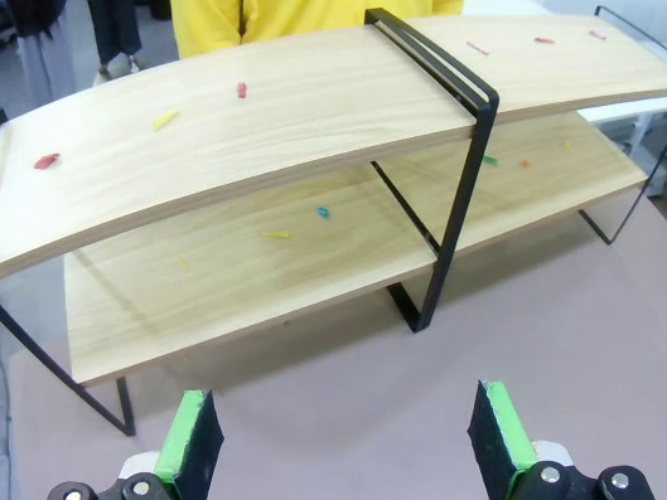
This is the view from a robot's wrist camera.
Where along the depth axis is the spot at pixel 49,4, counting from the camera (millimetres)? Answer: 1783 mm
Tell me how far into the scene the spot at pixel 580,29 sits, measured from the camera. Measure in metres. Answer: 0.505 m
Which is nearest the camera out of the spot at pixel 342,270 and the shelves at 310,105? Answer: The shelves at 310,105
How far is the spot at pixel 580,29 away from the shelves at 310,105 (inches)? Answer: 16.6 in
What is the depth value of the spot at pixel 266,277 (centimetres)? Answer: 47.0 cm
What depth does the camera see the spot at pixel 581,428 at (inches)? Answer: 20.2 in
